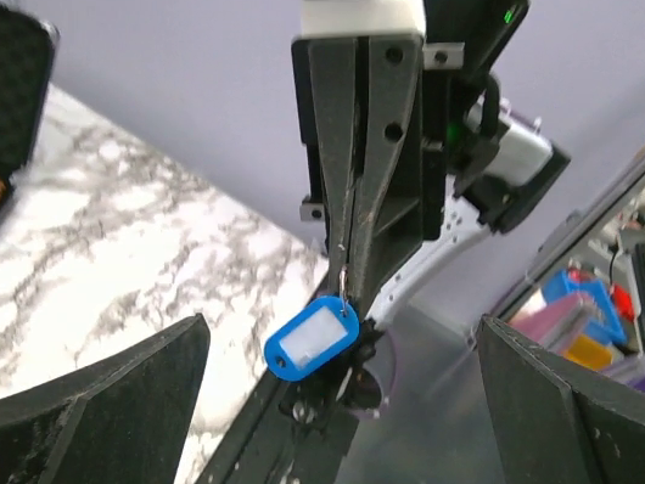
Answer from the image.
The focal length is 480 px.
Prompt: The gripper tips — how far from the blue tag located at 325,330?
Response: approx. 36 mm

